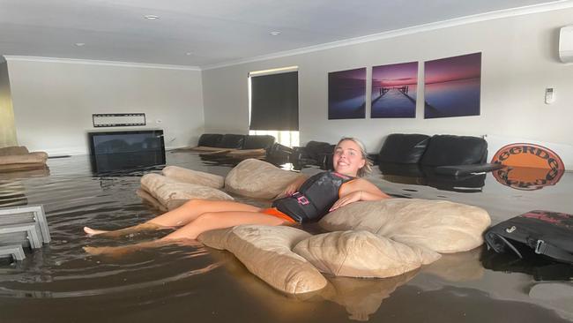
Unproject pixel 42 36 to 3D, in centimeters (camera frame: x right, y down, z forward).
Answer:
(-446, -228, 727)

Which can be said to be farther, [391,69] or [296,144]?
[296,144]

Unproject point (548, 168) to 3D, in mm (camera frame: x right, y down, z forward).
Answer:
(3884, 98, 5887)

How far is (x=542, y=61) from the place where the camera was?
578 centimetres

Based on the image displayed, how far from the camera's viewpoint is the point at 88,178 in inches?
239

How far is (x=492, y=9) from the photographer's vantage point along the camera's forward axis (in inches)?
233

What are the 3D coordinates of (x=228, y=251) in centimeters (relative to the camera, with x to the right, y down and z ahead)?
(-38, 59, 263)

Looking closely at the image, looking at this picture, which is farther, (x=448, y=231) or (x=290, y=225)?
(x=290, y=225)

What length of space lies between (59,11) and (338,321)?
5.74 meters

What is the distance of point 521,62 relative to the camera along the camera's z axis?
19.7ft

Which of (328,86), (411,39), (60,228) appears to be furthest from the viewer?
(328,86)

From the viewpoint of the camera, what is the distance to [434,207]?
2.77m

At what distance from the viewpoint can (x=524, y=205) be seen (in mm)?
3734

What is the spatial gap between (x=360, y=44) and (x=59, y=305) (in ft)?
24.1

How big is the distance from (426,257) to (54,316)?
6.65 ft

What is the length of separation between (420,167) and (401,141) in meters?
0.87

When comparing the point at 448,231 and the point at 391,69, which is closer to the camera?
the point at 448,231

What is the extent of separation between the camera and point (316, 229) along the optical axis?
10.1ft

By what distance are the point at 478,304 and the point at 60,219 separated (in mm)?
3383

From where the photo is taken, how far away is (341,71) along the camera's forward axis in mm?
8461

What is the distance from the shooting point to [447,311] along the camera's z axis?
1848 millimetres

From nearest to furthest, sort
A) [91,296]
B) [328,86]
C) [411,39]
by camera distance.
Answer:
[91,296] < [411,39] < [328,86]

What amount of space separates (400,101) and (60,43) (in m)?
6.86
